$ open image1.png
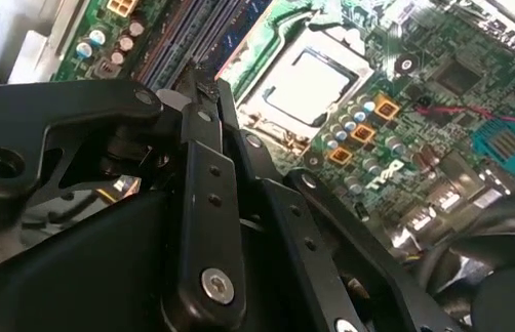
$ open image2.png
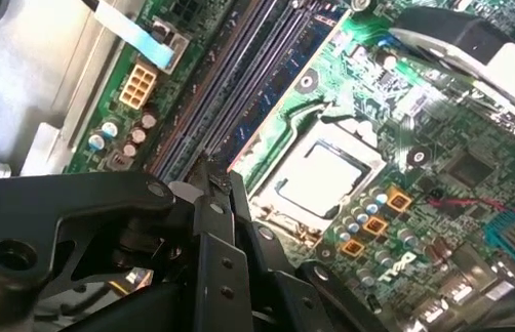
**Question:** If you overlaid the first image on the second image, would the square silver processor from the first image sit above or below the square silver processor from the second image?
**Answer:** Above.

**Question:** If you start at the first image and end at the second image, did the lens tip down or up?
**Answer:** Up.

